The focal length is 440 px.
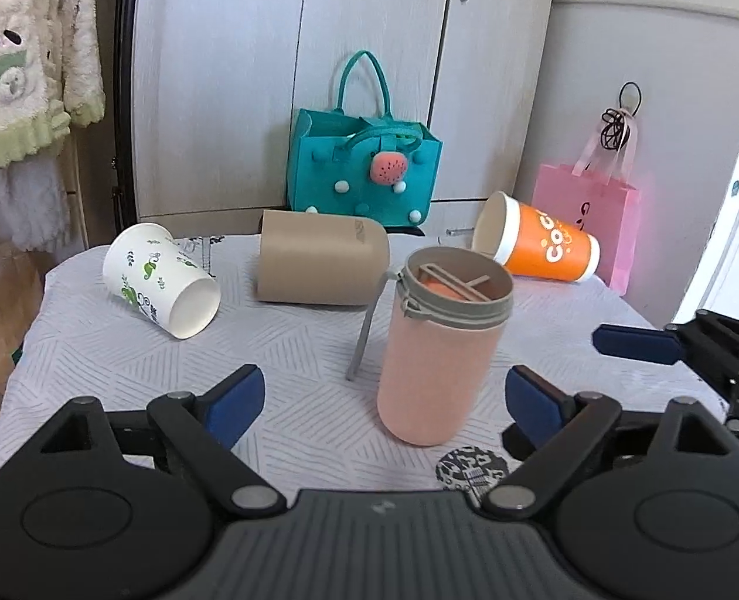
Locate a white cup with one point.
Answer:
(162,283)

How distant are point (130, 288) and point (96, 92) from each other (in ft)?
2.010

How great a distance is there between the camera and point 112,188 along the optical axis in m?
1.031

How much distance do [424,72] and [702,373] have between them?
37.86 inches

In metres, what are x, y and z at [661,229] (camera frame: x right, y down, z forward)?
(0.629, -0.142, 0.777)

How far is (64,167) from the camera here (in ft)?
2.600

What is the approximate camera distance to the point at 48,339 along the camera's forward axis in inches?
10.55

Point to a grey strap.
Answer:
[365,330]

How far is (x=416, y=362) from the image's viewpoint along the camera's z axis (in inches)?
8.71

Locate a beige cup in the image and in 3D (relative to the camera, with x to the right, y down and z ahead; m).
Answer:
[323, 266], at (-0.035, -0.026, 0.332)

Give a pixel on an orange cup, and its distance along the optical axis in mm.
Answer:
[543,251], 430 mm

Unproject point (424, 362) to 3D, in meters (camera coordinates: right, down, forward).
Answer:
(0.027, 0.032, 0.218)

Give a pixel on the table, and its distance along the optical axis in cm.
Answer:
(288, 365), 30.2 cm

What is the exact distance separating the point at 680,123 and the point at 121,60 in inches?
46.08

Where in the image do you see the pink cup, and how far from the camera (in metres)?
(438, 359), 0.214 metres

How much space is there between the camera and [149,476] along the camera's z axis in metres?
0.063

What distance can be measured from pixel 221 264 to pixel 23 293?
70.6cm

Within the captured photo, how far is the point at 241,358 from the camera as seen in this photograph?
300mm

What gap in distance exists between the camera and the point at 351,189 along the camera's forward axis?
0.825 m

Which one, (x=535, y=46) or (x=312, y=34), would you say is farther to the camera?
(x=535, y=46)

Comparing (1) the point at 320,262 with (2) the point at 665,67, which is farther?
(2) the point at 665,67

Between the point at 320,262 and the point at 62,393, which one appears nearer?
the point at 62,393

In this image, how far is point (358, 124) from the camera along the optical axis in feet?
2.863
